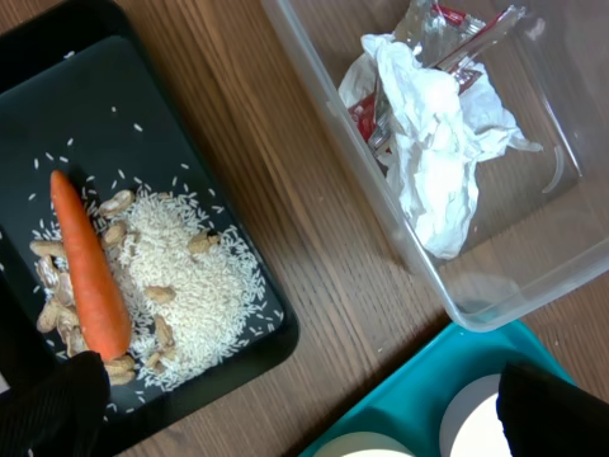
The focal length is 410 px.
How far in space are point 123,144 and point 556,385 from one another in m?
0.297

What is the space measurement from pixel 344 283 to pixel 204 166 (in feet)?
0.448

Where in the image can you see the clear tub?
[608, 241]

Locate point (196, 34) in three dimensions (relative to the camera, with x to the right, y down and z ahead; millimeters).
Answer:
(-79, -140, 298)

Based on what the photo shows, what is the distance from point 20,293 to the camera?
0.299 metres

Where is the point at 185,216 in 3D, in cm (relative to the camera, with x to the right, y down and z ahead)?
(-8.7, -0.9, 30.2)

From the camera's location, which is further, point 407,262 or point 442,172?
point 407,262

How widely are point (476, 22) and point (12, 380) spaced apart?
1.331 feet

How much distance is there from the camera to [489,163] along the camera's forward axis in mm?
318

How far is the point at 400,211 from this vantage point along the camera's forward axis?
0.739 ft

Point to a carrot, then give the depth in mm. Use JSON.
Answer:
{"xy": [88, 265], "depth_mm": 279}

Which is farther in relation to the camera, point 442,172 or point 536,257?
point 536,257

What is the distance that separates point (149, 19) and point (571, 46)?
298 millimetres

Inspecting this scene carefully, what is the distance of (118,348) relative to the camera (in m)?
0.285

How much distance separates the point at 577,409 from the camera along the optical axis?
0.070 metres

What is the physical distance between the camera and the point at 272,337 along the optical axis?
0.315 meters

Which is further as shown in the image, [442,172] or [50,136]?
[50,136]

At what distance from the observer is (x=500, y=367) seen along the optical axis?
331 mm

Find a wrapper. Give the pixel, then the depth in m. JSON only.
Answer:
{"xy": [454, 31], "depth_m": 0.290}

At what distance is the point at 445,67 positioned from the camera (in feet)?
0.955
